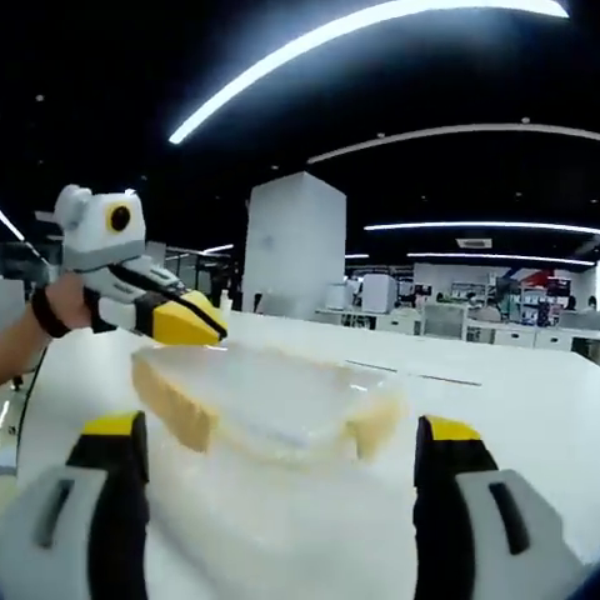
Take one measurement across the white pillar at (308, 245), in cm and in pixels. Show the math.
Actual span ≈ 140.5 cm
Edges: (246, 240), (344, 249)
Span in pixels = √((344 - 246)² + (249 - 240)²) = 98 px
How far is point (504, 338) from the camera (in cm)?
159.3
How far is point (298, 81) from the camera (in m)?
1.809
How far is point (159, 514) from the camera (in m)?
0.109
